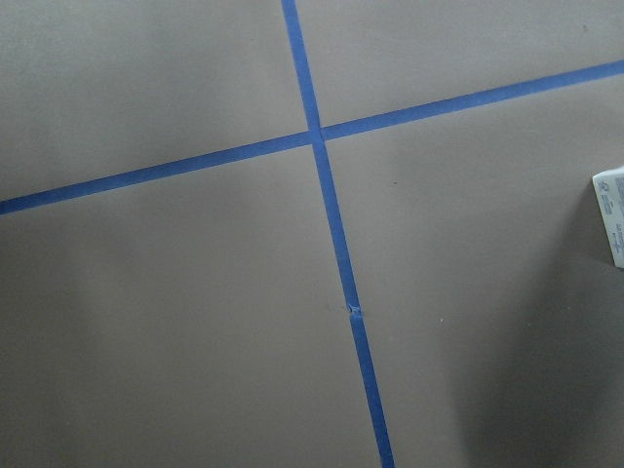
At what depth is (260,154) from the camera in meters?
0.34

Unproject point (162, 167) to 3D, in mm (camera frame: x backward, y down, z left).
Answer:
(-337, -52, 112)

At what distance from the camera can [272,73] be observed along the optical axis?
0.33 metres

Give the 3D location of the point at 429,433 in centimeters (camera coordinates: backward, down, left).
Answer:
(-34.5, 15.0, -8.9)

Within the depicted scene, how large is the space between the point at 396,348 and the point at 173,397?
0.573 ft

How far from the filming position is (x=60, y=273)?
34.4cm

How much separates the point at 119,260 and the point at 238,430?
6.23 inches

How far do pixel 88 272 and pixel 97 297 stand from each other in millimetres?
21

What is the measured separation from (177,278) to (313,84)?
17.6 centimetres

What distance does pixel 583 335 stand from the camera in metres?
0.34

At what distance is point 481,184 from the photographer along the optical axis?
0.33 m

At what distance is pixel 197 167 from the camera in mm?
337

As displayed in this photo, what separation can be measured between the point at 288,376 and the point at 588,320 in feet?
0.75

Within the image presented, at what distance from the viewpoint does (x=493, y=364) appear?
0.34 m

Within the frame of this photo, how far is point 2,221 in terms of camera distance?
34.3 cm

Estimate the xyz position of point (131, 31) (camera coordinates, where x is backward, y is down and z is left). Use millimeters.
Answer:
(-332, -150, 133)

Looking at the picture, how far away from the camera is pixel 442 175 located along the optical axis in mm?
333

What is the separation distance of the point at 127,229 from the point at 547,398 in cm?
34.1
